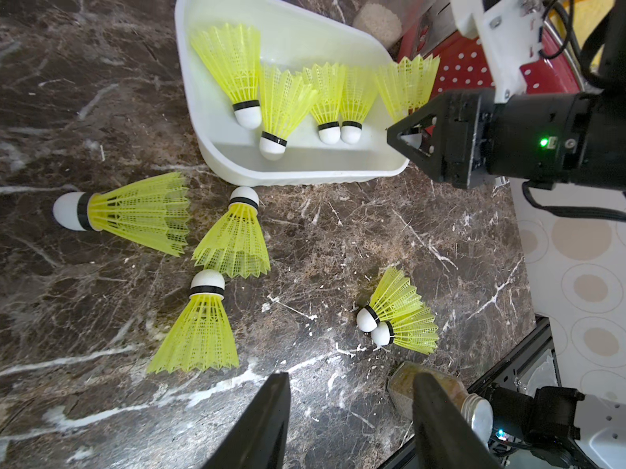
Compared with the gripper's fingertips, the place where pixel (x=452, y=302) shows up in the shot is higher.
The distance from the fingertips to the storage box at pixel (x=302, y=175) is 18.4 cm.
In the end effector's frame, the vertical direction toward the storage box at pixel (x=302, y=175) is up.
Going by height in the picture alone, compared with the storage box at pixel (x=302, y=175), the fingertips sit lower.
